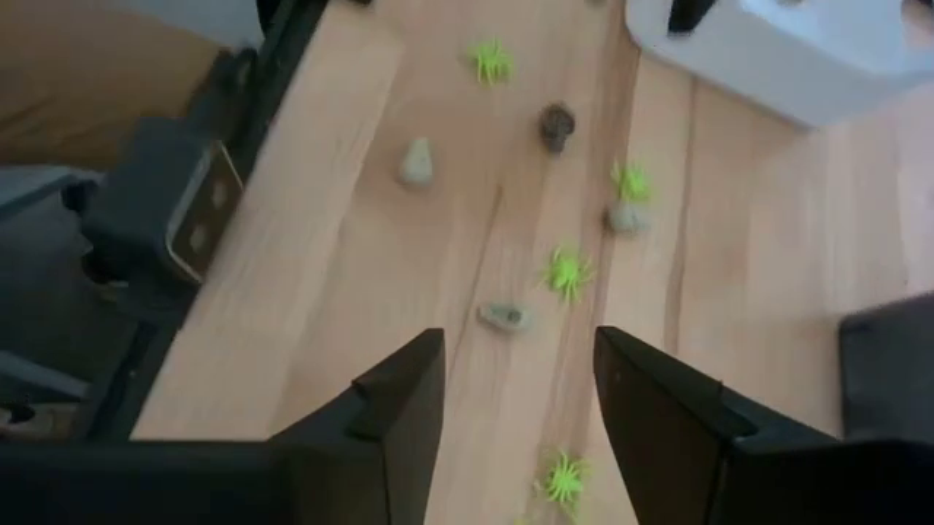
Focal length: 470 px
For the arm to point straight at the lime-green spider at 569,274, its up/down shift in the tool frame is 3.6 cm down.
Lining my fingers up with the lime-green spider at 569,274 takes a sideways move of 4.0 cm to the right.
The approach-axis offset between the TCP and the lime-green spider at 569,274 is 13.2 cm.
